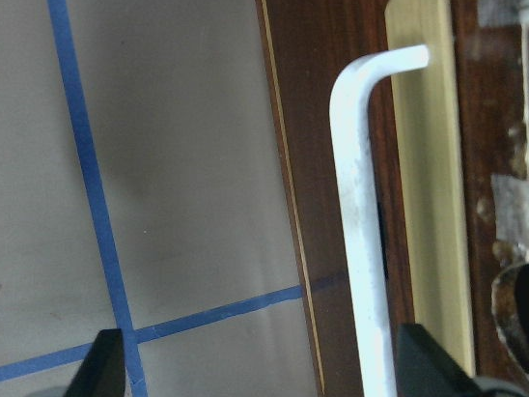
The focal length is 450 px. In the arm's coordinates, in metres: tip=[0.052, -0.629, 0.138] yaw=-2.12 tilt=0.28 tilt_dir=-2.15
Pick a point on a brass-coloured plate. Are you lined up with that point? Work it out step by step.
Brass-coloured plate: pixel (418, 16)
Going straight down, the gripper lands at: (184, 239)
Gap right in the image: about 0.052 m
Gap up in the image: about 0.109 m
Image right, in the arm's axes = (cos(yaw), sin(yaw)) = (cos(-2.12), sin(-2.12)) = (-0.522, -0.853)
Image up, in the arm's axes = (-sin(yaw), cos(yaw)) = (0.853, -0.522)
Move = gap right * image right + gap up * image up = 0.052 * (-0.522, -0.853) + 0.109 * (0.853, -0.522) = (0.066, -0.101) m
New position = tip + move = (0.052, -0.629) + (0.066, -0.101) = (0.118, -0.730) m
Length of the move = sqrt(0.066^2 + (-0.101)^2) = 0.121 m
Lined up (within 0.02 m)? 0.121 >= 0.02, so no
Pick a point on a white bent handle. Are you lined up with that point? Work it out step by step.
White bent handle: pixel (358, 77)
Going straight down, the gripper lands at: (184, 239)
Gap right in the image: about 0.029 m
Gap up in the image: about 0.089 m
Image right, in the arm's axes = (cos(yaw), sin(yaw)) = (cos(-2.12), sin(-2.12)) = (-0.522, -0.853)
Image up, in the arm's axes = (-sin(yaw), cos(yaw)) = (0.853, -0.522)
Move = gap right * image right + gap up * image up = 0.029 * (-0.522, -0.853) + 0.089 * (0.853, -0.522) = (0.061, -0.071) m
New position = tip + move = (0.052, -0.629) + (0.061, -0.071) = (0.113, -0.700) m
Length of the move = sqrt(0.061^2 + (-0.071)^2) = 0.094 m
Lined up (within 0.02 m)? 0.094 >= 0.02, so no
